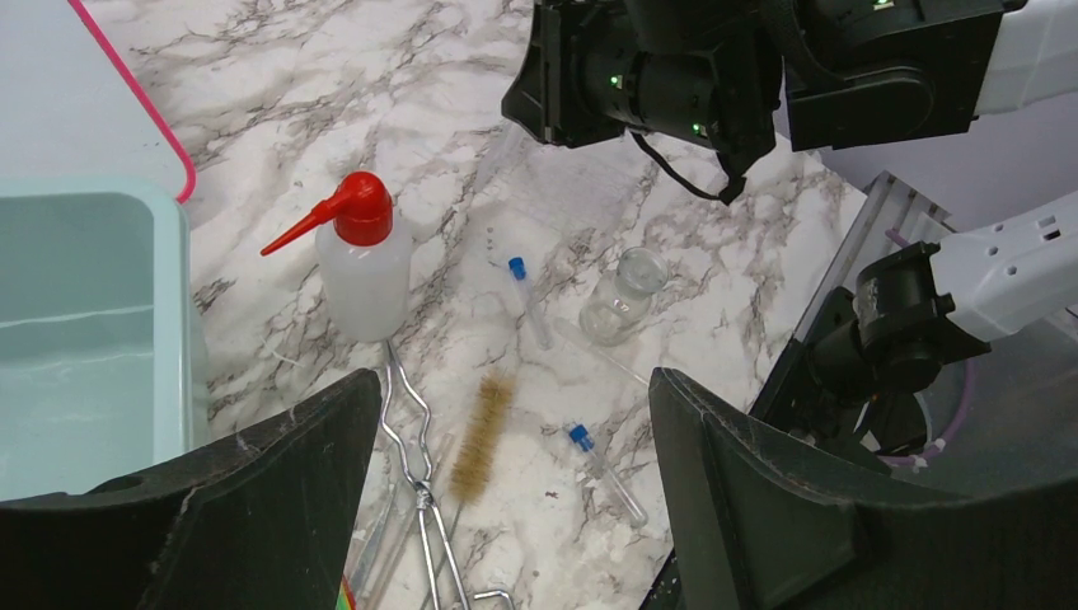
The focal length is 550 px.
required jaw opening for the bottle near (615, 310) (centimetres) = 4.4
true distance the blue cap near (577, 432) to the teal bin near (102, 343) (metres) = 0.325
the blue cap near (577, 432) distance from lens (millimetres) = 412
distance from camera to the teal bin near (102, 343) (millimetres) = 353
